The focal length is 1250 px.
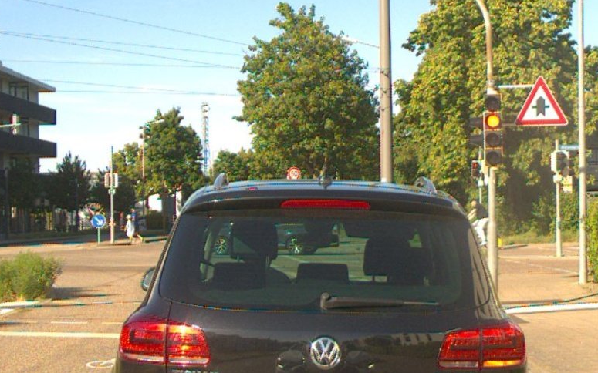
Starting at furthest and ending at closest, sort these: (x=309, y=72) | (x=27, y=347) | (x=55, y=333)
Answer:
(x=309, y=72)
(x=55, y=333)
(x=27, y=347)

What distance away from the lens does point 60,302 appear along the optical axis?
21.3 meters

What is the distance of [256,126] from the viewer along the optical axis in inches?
2689

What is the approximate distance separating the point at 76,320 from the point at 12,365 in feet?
17.0

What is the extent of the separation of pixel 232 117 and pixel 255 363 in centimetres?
6572

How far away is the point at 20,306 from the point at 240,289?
16.6 m

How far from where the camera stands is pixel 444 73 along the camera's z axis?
48.6m

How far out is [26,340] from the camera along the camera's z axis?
14943 mm

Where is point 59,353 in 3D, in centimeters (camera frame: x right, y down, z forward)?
(-262, 174, 1372)

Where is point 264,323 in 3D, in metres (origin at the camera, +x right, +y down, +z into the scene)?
(-0.13, 0.49, 4.66)

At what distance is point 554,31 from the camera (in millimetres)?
52690

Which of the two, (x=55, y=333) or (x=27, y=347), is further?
(x=55, y=333)

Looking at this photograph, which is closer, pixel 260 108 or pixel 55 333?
pixel 55 333

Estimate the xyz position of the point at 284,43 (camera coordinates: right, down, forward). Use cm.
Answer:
(-81, -755, 6903)

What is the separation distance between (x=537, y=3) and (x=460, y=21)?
4.11 m

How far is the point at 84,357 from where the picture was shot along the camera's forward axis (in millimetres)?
13315

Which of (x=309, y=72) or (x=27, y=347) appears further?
(x=309, y=72)

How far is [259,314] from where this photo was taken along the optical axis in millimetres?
4690

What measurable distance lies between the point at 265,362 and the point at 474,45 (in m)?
45.8

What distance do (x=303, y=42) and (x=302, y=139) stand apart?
5.25 m

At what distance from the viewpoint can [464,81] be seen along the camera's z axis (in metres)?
50.0

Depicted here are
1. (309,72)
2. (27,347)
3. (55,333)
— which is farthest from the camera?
(309,72)

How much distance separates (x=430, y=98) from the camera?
48495 millimetres
